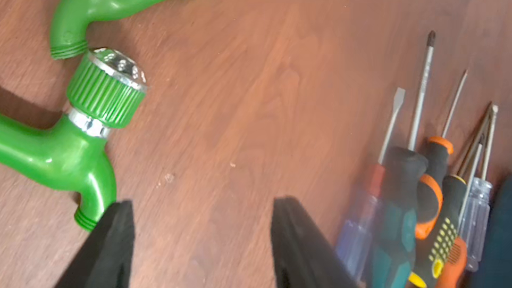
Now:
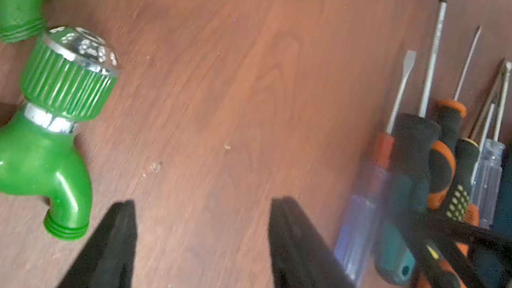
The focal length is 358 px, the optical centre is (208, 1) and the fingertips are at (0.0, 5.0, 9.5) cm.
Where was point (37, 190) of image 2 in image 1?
[73, 186]
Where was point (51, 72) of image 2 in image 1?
[95, 84]
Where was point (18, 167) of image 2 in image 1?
[60, 164]
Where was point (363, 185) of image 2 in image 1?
[355, 210]
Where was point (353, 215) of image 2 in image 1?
[346, 239]
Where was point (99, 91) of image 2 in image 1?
[131, 104]
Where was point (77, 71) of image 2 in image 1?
[115, 85]
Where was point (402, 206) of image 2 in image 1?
[392, 234]
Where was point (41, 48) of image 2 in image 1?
[87, 65]
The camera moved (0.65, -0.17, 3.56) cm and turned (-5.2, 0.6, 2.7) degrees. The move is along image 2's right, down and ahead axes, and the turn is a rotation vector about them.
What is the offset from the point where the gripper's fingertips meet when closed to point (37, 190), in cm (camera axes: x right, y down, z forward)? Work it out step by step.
Same point in image 1: (73, 186)
Lens distortion: small
Without the rotation = (73, 186) rotated by (5.2, -0.6, -2.7) degrees = (82, 153)
Disparity in x = 82 - 37 = 45 px
Pixels from centre = 82 - 208 = -126 px
Depth = (focal length × move right - pixels from centre × move ahead) / disparity = (358 × 0.65 - (-126) × 3.56) / 45 = (232.7 - (-448.56)) / 45 = 681.26 / 45 = 15.1 cm
Right of the camera ≈ -7.3 cm
Down from the camera ≈ 7.5 cm
From the fingertips = (right, down, depth) - fingertips = (-7.3, 7.5, 15.1) - (0.0, 5.0, 9.5) = (-7.3, 2.5, 5.6) cm
If I closed now, would that point be between the fingertips? no
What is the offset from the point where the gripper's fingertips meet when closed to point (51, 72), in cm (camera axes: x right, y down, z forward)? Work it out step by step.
Same point in image 1: (95, 84)
Lens distortion: small
Without the rotation = (95, 84) rotated by (5.2, -0.6, -2.7) degrees = (96, 56)
Disparity in x = 96 - 51 = 45 px
Pixels from centre = 96 - 208 = -112 px
Depth = (focal length × move right - pixels from centre × move ahead) / disparity = (358 × 0.65 - (-112) × 3.56) / 45 = (232.7 - (-398.72)) / 45 = 631.42 / 45 = 14.0 cm
Right of the camera ≈ -6.1 cm
Down from the camera ≈ 2.6 cm
From the fingertips = (right, down, depth) - fingertips = (-6.1, 2.6, 14.0) - (0.0, 5.0, 9.5) = (-6.1, -2.4, 4.5) cm
If I closed now, would that point be between the fingertips? no
